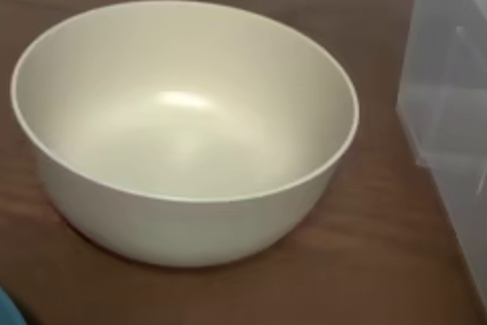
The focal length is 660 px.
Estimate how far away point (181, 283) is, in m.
0.300
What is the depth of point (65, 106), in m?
0.359
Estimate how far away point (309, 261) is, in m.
0.319
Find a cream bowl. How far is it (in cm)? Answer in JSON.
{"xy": [185, 106], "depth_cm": 39.9}
